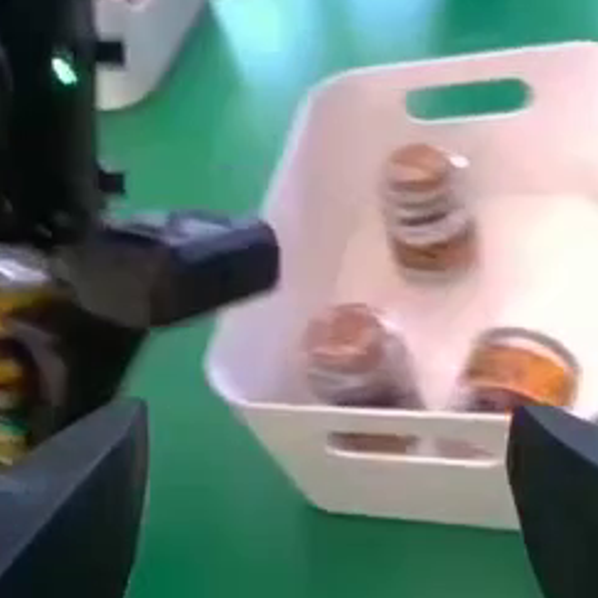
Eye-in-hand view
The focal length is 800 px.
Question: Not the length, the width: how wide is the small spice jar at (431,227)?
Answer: About 33 millimeters.

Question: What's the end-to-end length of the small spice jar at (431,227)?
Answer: around 63 millimeters

